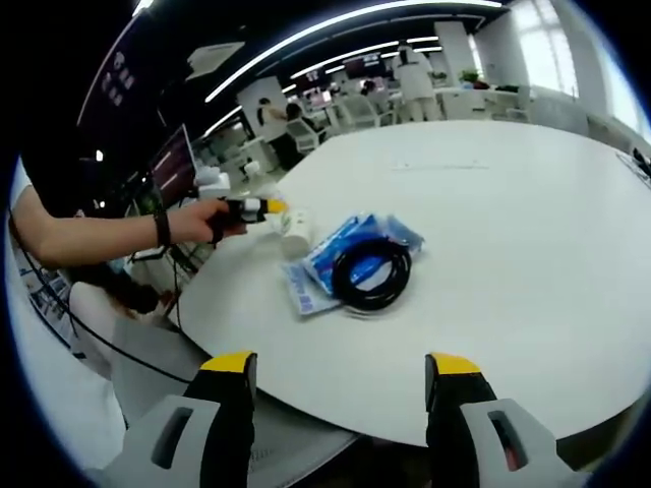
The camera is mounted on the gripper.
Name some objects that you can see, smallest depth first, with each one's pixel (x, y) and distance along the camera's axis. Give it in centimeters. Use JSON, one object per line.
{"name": "black cable coil", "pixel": [387, 249], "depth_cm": 30.7}
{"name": "white cylindrical container", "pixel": [297, 231], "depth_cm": 38.1}
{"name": "black computer monitor", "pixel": [173, 172], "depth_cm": 54.1}
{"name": "white office chair", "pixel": [380, 102], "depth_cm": 236.0}
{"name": "white office chair", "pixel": [359, 114], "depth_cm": 242.0}
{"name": "black computer monitor", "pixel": [318, 77], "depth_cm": 257.4}
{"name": "white office chair", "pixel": [307, 139], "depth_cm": 262.8}

